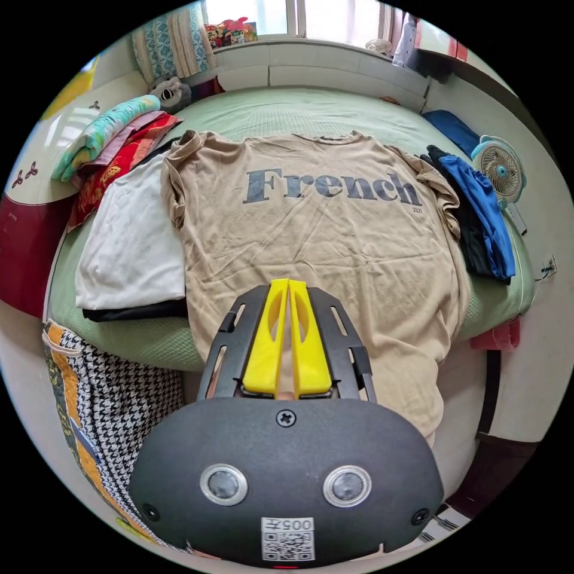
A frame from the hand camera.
What's the depth of the surface at (149,252) in this frame, in centimetres?
Answer: Somewhere near 21.0 centimetres.
Which is further off, the surface at (388,363) or the surface at (219,201)?
Answer: The surface at (219,201) sits farther back.
Say the depth of the surface at (401,219). Give it in centimetres.
Answer: It's roughly 26.7 centimetres from the lens.
